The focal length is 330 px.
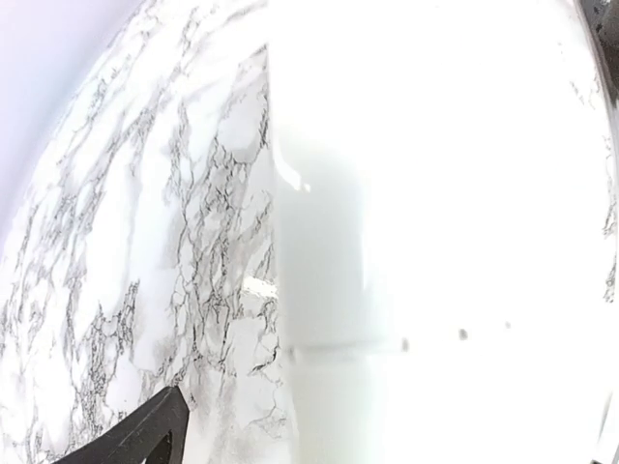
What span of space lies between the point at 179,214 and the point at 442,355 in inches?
9.37

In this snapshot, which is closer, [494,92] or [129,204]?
[494,92]

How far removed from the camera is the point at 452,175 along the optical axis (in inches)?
8.96

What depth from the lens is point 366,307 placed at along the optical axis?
0.21 m

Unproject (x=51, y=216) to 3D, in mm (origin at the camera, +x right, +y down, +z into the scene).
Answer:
(-336, -29, 322)

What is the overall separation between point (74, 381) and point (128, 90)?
35.6cm

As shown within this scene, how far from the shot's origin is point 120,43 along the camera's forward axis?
0.41m

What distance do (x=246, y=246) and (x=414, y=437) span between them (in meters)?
0.18

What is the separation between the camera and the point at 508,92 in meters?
0.24

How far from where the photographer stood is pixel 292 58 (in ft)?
0.97

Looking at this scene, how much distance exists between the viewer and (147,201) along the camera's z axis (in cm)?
28.4

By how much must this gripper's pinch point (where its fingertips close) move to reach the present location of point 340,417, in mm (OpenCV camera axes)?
(16, 66, 103)

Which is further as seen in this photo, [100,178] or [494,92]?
[100,178]

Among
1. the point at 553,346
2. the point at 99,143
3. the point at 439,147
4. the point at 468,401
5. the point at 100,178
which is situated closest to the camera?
the point at 468,401

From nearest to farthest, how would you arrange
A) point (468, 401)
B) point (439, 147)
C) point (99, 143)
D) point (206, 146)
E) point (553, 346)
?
point (468, 401) < point (553, 346) < point (439, 147) < point (206, 146) < point (99, 143)

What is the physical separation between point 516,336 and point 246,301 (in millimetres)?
195

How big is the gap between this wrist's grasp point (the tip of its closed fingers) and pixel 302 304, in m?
0.13

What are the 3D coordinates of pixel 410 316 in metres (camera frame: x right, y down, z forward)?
(0.063, 0.052, 0.208)

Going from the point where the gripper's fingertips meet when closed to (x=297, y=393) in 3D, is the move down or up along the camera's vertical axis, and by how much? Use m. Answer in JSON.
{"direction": "down", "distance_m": 0.053}

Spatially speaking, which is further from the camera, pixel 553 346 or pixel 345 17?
pixel 345 17

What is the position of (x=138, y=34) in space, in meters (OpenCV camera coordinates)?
(-0.283, -0.328, 0.400)

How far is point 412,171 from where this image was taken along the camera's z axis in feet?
0.77

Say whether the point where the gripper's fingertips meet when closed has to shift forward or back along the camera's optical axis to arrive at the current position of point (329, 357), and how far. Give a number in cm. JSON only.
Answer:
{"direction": "forward", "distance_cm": 11.7}

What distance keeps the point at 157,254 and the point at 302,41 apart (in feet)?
0.85

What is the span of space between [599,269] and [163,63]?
0.51 meters

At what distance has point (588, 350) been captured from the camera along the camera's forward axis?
0.17 metres

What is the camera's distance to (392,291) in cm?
21.5
